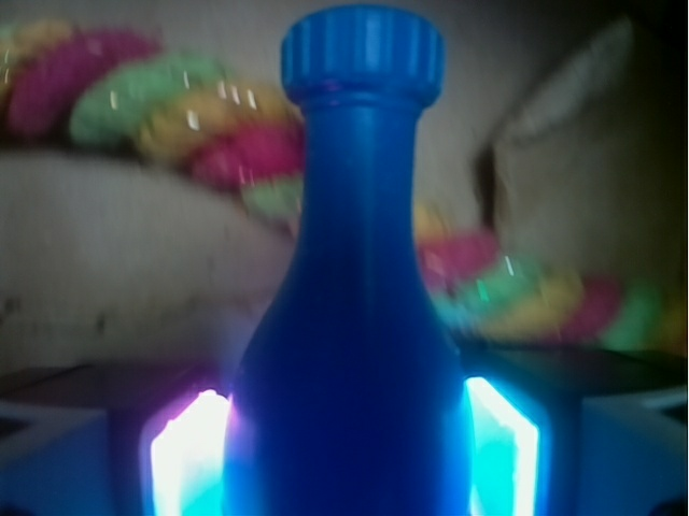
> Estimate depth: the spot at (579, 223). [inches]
2.7 in.
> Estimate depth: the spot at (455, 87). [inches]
2.6 in.
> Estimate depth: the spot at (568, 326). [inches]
2.7 in.
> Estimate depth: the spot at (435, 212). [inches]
2.6 in.
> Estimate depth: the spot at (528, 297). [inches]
2.6 in.
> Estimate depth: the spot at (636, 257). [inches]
2.8 in.
